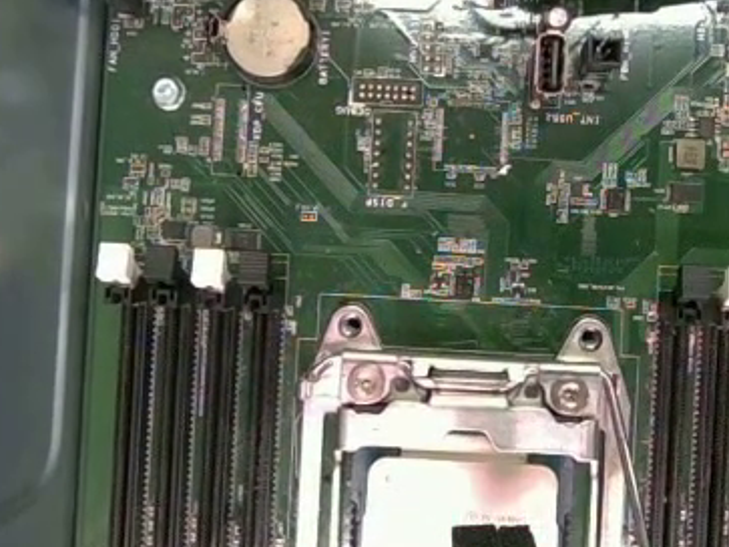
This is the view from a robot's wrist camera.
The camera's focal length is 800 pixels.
Camera distance of the cpu at (408,529)? 18.1 centimetres
Need depth of the point at (513,332) from the camera. 18.5 centimetres
Measure the point at (603,489) to the cpu at (408,529), straight line. 4.5 centimetres
Give the depth of the point at (217,288) relative to the camera. 17.7 centimetres
